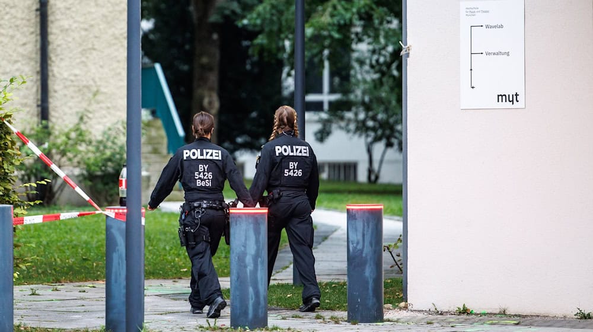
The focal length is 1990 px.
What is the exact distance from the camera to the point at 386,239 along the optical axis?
27.4 metres

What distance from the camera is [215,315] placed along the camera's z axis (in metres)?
15.2

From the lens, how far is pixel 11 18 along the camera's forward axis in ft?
114

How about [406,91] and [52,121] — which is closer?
[406,91]

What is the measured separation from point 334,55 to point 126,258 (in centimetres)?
3476

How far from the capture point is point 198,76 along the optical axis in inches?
2202

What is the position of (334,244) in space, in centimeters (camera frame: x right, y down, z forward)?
(51, 106, 2681)

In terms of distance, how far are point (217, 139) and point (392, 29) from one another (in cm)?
1928

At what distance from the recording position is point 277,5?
46000 millimetres

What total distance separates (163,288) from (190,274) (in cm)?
227

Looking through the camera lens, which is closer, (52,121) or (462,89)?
(462,89)

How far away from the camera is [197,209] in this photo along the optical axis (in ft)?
50.9

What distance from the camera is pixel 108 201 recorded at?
116 ft

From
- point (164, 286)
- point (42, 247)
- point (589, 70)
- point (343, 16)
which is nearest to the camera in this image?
point (589, 70)

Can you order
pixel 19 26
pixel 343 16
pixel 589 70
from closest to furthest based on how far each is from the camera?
pixel 589 70, pixel 19 26, pixel 343 16

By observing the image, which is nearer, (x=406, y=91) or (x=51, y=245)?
(x=406, y=91)

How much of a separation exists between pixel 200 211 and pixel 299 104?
12.8 ft

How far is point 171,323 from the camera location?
574 inches

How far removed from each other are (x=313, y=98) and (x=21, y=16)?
39910mm

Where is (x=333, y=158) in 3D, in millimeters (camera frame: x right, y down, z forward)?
(1387, -277, 74500)

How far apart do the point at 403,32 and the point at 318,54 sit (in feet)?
100

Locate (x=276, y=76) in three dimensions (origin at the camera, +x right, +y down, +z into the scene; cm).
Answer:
(-70, -307, 6850)

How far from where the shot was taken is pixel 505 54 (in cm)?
1573
